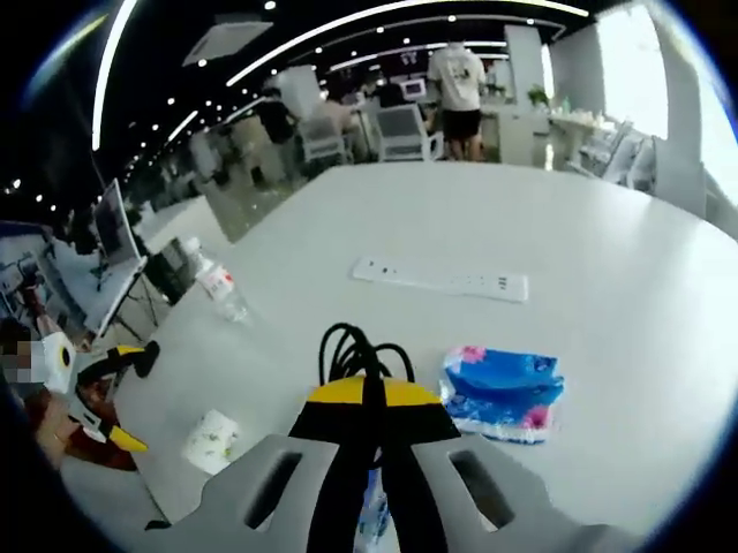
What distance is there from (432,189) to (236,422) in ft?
2.181

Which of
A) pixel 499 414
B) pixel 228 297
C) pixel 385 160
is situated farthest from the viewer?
pixel 385 160

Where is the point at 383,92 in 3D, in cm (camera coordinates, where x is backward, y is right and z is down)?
(-182.7, 9.0, -167.1)

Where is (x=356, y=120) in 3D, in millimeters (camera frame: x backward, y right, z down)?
(-2865, -228, -2069)

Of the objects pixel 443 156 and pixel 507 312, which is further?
pixel 443 156

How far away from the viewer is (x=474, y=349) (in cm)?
26.0

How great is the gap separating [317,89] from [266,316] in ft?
14.314

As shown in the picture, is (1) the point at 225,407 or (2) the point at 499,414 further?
(1) the point at 225,407

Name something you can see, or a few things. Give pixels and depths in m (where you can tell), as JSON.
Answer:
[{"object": "blue tissue pack", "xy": [504, 391], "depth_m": 0.195}, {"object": "white power strip", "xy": [439, 278], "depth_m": 0.376}, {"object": "bottle", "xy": [216, 280], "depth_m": 0.342}, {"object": "white table", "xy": [601, 230]}]

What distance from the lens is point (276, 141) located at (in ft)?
9.622

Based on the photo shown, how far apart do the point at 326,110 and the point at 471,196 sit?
2.625m

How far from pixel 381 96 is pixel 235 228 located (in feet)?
7.957

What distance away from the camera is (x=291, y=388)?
0.281m

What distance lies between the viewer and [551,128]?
96.00 inches

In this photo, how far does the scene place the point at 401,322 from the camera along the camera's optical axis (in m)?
0.330

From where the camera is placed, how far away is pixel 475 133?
78.98 inches

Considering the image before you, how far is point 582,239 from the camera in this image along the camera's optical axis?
358 mm

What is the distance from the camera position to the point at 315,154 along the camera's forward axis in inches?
106.73
